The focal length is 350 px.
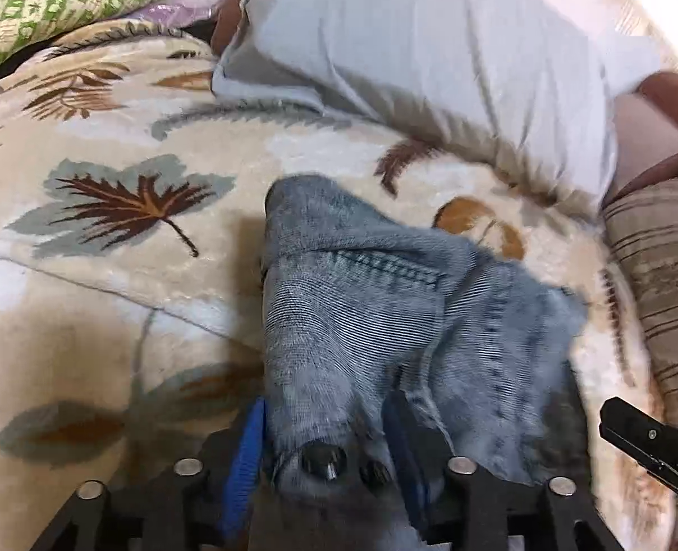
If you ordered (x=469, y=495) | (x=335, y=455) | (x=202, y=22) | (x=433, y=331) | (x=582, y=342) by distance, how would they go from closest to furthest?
(x=469, y=495), (x=335, y=455), (x=433, y=331), (x=582, y=342), (x=202, y=22)

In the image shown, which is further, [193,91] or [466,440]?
[193,91]

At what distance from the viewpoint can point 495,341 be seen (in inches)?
6.89

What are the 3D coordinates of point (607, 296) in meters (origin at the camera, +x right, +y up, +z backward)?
(0.417, -0.021, -0.428)

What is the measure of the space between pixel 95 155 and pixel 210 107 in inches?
6.08

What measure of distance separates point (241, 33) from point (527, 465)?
1.813 ft

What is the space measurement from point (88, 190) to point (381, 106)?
34.8 centimetres

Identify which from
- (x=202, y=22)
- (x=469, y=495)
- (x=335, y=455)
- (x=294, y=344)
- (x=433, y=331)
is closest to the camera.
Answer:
(x=469, y=495)

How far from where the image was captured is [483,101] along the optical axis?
0.41 metres

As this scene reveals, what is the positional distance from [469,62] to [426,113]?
109 mm

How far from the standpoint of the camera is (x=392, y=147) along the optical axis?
424 millimetres

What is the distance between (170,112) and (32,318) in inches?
10.84

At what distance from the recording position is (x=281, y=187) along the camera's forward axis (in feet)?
0.59

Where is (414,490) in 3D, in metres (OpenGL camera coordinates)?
(0.019, -0.050, -0.071)

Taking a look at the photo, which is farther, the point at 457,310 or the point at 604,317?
the point at 604,317

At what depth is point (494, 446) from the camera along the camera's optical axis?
152 millimetres

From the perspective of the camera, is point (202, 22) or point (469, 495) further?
point (202, 22)

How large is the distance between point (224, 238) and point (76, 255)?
0.344 ft

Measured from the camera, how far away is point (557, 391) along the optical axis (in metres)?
0.18

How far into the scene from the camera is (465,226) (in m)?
0.37

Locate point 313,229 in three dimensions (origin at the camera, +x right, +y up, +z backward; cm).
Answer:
(-1.2, 2.1, -16.0)

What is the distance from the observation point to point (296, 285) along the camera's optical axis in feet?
0.47

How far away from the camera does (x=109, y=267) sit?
185 millimetres
